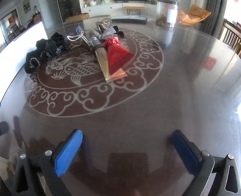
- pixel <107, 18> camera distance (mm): 227
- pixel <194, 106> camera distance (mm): 128
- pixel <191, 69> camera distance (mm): 174
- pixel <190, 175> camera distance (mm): 79
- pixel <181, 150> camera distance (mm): 79
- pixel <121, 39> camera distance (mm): 250
